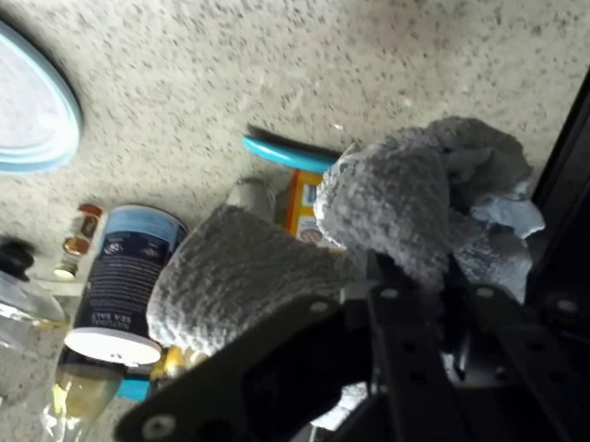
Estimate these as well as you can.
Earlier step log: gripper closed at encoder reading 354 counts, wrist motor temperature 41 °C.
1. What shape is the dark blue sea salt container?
A cylinder
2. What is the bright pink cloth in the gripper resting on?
The cloth is grey, not pink; it's over a speckled counter.
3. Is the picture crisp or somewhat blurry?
Somewhat blurry
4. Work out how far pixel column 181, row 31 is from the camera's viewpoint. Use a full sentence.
Pixel column 181, row 31 appears at a camera distance of 334 mm.
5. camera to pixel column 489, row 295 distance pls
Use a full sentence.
The distance from the camera to pixel column 489, row 295 is 127 mm.
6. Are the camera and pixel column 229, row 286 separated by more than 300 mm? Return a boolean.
false
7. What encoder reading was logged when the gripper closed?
354 counts
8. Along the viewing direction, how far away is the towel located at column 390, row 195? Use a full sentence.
The range from the camera to the towel located at column 390, row 195 is 156 mm.
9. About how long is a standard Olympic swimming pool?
A standard Olympic swimming pool is 50 metres long.
